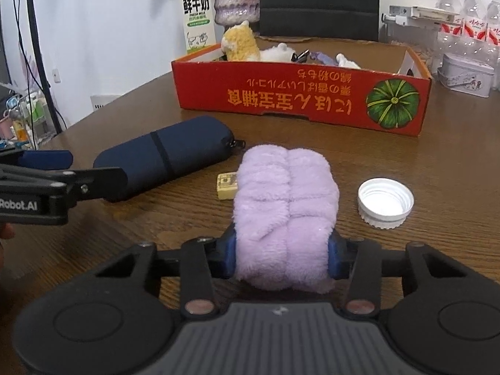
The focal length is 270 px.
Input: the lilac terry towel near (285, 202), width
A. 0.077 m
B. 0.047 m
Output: B
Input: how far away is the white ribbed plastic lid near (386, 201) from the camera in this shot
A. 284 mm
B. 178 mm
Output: B
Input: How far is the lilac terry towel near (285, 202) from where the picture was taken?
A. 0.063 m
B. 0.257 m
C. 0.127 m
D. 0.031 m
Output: C
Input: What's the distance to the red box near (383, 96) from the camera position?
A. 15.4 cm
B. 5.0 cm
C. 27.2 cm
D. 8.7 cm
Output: C
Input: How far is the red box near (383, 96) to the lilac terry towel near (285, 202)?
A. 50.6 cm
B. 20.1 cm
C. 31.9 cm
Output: B
